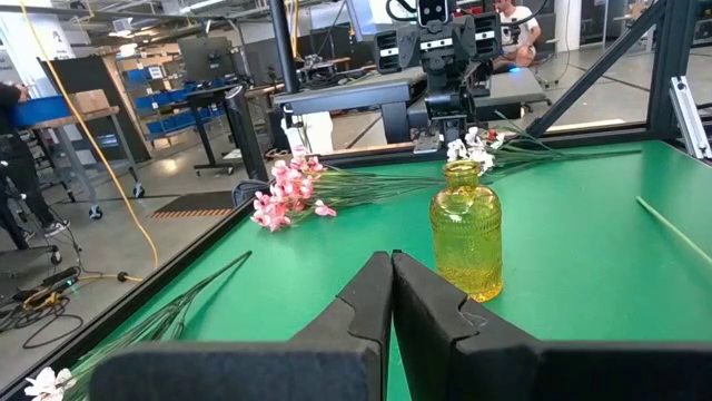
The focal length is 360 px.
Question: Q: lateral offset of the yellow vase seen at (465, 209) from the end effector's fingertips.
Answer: 81 millimeters right

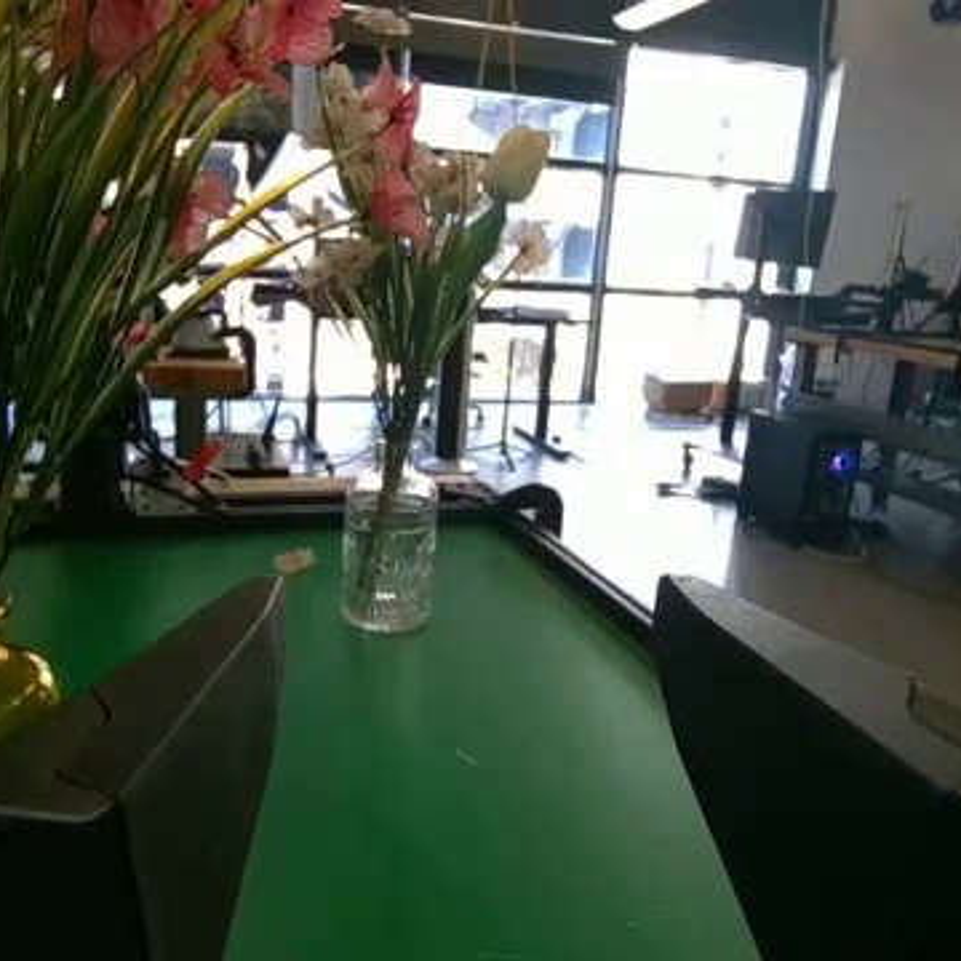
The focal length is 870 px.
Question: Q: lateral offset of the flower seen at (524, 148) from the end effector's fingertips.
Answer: 54 millimeters right

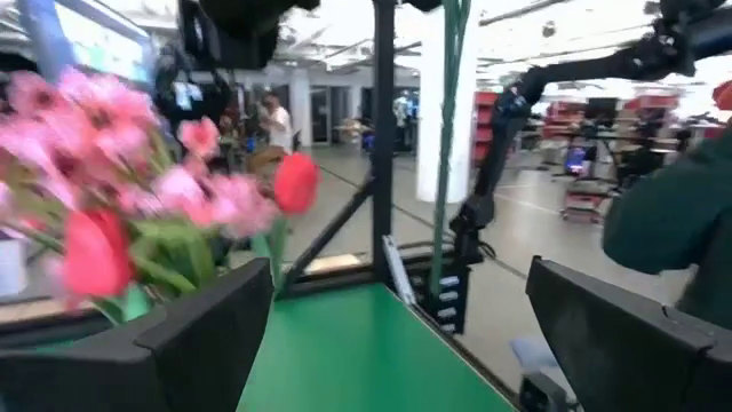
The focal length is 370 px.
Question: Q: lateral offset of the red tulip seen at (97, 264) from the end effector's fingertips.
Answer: 136 millimeters left

